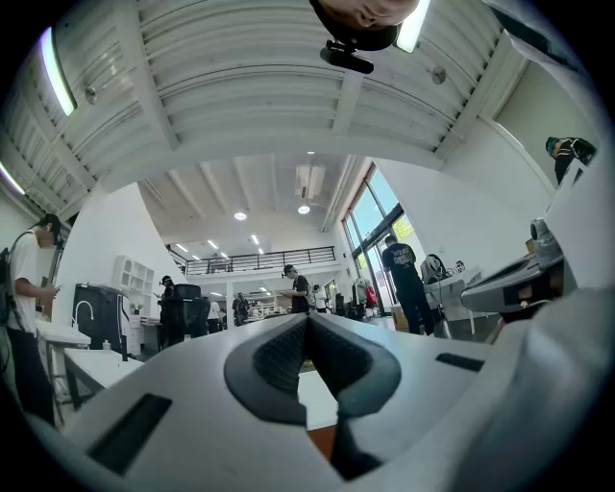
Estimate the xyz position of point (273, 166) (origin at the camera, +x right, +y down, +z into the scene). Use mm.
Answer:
(-1223, -2905, 4991)

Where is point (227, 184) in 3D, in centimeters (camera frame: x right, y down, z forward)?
(-341.8, -260.7, 557.9)

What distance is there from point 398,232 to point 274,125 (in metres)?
3.71

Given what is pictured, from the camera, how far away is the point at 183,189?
4.89 metres

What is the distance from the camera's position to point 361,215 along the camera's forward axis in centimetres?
520.0

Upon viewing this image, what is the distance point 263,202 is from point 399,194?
587.0 cm

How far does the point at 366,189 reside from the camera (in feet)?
15.32

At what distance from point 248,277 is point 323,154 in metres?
5.93

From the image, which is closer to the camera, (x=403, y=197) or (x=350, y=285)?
(x=403, y=197)

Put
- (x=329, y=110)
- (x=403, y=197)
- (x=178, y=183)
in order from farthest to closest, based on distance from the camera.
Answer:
1. (x=178, y=183)
2. (x=403, y=197)
3. (x=329, y=110)

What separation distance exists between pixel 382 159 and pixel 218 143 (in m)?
3.68

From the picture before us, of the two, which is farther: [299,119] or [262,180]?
[262,180]

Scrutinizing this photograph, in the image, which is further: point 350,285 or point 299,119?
point 350,285

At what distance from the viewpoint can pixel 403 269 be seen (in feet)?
5.40

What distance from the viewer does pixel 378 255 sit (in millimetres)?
4467

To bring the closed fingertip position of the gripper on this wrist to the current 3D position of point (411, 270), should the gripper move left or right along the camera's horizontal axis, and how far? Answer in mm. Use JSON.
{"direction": "right", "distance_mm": 1370}

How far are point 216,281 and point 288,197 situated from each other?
5.19 m

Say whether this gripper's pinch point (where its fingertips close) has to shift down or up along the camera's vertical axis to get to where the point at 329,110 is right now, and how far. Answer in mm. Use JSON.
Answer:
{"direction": "up", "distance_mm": 1491}

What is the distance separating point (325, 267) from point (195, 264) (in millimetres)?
6532

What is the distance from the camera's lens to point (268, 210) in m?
7.46

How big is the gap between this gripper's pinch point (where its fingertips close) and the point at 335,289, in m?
7.34

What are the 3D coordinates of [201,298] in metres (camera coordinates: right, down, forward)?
(-1.116, 0.583, 1.295)

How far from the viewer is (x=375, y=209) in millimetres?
4374

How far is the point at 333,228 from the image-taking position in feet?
23.60

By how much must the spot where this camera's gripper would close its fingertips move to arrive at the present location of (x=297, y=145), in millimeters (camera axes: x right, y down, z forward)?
(-99, -1101, 1254)

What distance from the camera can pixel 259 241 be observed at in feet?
23.32

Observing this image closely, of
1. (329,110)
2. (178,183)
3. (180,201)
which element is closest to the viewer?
(329,110)
